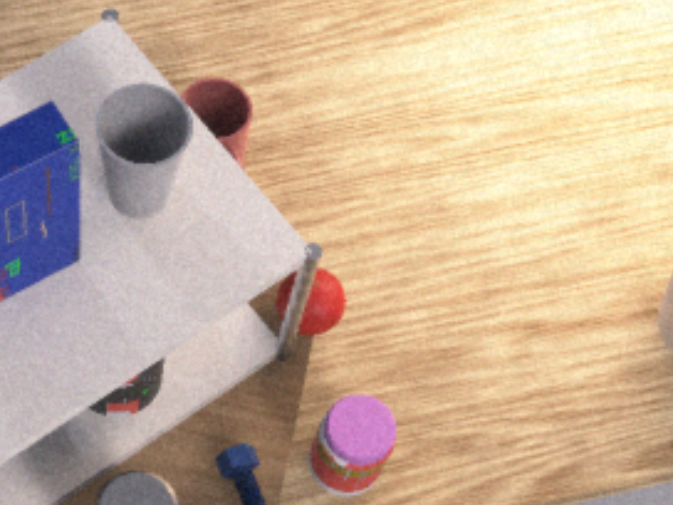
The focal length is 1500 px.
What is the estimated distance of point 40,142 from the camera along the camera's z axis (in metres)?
0.989

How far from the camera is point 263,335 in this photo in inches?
53.20

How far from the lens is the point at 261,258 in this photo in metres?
1.175

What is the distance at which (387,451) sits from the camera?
1.240 meters

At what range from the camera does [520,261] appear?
144.5 centimetres

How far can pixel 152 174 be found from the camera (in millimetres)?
1097

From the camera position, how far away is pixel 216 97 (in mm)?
1394

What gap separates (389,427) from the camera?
1.247 m

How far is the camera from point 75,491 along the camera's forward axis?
1269 mm
